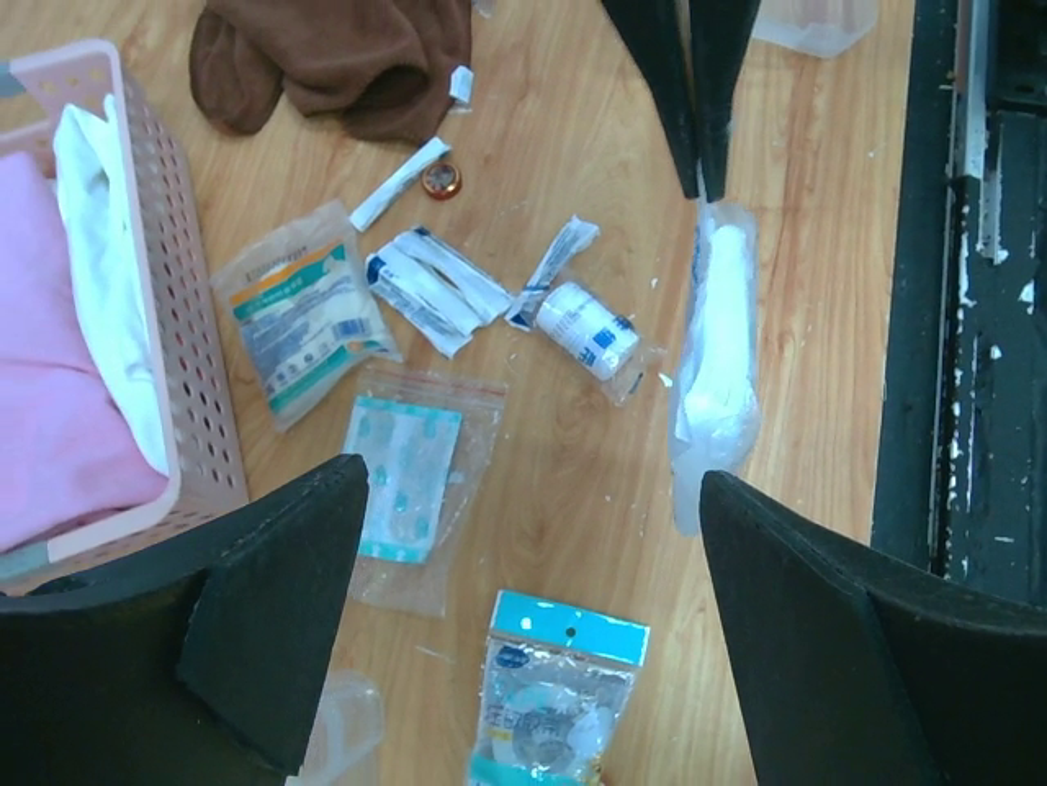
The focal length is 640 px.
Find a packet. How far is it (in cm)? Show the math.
Pixel: (300, 302)
Edge pixels: (244, 344), (366, 289)
Span in the image = √((366 − 244)² + (344 − 289)²) = 134 px
Physical span ≈ 8.2 cm
Distance from the camera = focal length × physical span / span in the image = 640 × 8.2 / 134 = 39.2 cm
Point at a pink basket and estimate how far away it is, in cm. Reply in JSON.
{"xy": [77, 72], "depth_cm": 37.3}
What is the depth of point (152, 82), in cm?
46.6
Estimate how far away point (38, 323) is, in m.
0.319
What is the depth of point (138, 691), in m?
0.066
